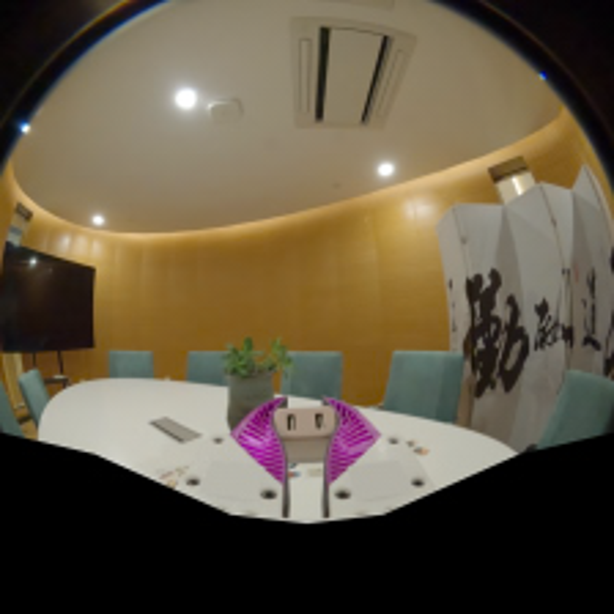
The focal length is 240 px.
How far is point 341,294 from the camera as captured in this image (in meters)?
2.856

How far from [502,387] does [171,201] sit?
3.447m

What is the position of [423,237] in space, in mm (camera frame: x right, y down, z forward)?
(1249, -743, 2294)

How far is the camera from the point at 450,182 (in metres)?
2.060

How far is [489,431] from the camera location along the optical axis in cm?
105.4

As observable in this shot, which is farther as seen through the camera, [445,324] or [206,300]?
[206,300]

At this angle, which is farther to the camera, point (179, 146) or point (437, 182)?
point (437, 182)

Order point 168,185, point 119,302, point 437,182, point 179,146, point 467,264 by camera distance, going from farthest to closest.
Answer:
point 119,302
point 437,182
point 168,185
point 179,146
point 467,264

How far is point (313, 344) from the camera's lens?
3.020 metres

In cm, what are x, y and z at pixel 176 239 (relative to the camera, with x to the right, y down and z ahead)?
(-198.1, -100.6, 315.8)

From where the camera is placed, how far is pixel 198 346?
3123mm

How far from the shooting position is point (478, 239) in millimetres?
1106

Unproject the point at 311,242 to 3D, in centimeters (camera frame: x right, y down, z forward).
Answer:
(4.9, -83.0, 306.3)

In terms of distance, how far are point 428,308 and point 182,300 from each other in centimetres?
317.6

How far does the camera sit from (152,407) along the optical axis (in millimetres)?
1023

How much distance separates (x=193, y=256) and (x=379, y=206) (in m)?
2.655

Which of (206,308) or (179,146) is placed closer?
(179,146)

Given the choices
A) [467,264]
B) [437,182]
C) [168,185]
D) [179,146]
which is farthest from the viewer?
[437,182]

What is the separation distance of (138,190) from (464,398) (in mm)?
3346

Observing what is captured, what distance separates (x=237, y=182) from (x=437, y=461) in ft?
8.483

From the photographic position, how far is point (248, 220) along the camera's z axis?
3.061m

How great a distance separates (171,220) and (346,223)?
2.295m

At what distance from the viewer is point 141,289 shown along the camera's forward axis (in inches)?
114.89
